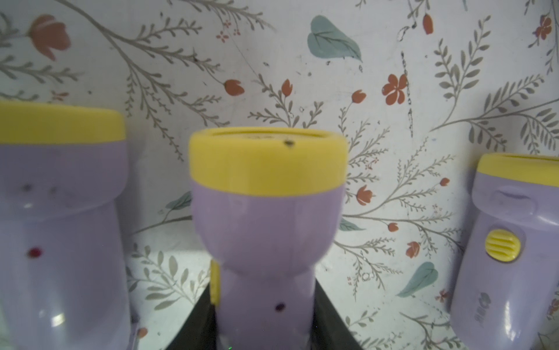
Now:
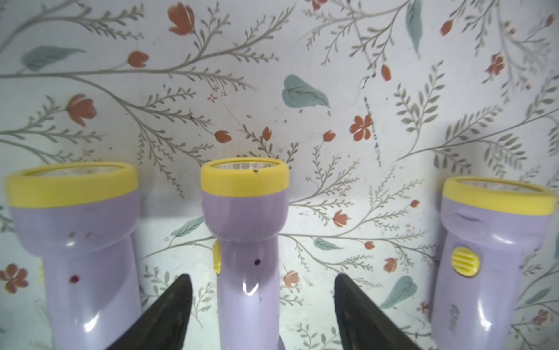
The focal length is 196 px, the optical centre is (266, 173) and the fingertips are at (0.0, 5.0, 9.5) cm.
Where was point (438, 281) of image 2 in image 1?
[462, 268]
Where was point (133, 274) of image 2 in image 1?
[118, 252]
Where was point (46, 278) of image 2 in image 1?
out of view
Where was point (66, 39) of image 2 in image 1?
out of view
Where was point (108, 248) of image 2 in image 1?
[83, 215]
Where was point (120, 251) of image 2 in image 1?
[99, 220]
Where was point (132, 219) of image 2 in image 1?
[116, 182]
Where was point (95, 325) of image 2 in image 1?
[64, 318]
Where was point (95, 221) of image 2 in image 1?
[62, 173]
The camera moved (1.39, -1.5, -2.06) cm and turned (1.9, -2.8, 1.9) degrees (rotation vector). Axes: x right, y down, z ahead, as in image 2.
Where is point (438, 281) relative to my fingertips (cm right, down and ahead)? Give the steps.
Same point in image 1: (462, 268)
Lens distortion: small
Corrected for the turn = (462, 268) rotated by (-1.9, 2.8, -1.9) degrees = (489, 274)
Parallax in x = 489 - 438 = 51 px
Pixels from centre = 489 - 266 = 223 px
Depth = (focal length * move right - pixels from centre * move ahead) / parallax = (196 * 1.39 - 223 * (-2.06)) / 51 = (272.44 - (-459.38)) / 51 = 731.82 / 51 = 14.3 cm
Right of the camera ~ 12.6 cm
Down from the camera ~ 7.4 cm
Offset = (right, down, depth) - fingertips = (12.6, 7.4, 14.3) - (0.0, 5.0, 9.5) = (12.6, 2.4, 4.8) cm
Would closing now pinch that exact spot? no
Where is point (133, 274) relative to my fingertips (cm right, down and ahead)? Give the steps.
Same point in image 1: (118, 252)
Lens distortion: small, but non-square pixels can throw off triangulation
Depth ~ 10.9 cm
Right of the camera ~ -7.4 cm
Down from the camera ~ 5.3 cm
Offset = (right, down, depth) - fingertips = (-7.4, 5.3, 10.9) - (0.0, 5.0, 9.5) = (-7.4, 0.3, 1.4) cm
Would closing now pinch that exact spot? no
